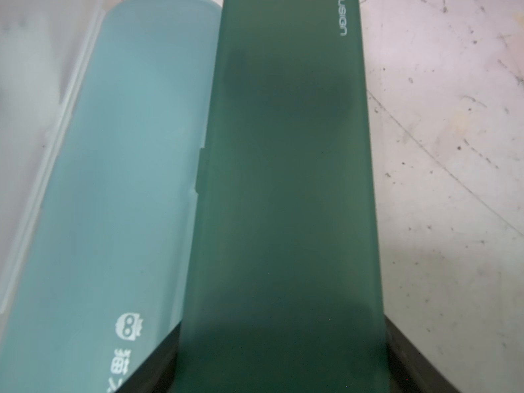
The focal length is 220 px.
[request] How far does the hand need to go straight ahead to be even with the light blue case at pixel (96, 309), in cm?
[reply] About 0.7 cm.
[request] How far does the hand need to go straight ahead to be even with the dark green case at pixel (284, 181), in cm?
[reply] About 2.0 cm.
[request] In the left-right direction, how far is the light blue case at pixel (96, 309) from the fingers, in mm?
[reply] Estimate: 87 mm to the left.
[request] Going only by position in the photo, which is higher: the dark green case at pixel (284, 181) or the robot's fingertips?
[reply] The dark green case at pixel (284, 181) is higher in the photo.
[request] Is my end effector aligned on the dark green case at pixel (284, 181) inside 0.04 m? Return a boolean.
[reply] False
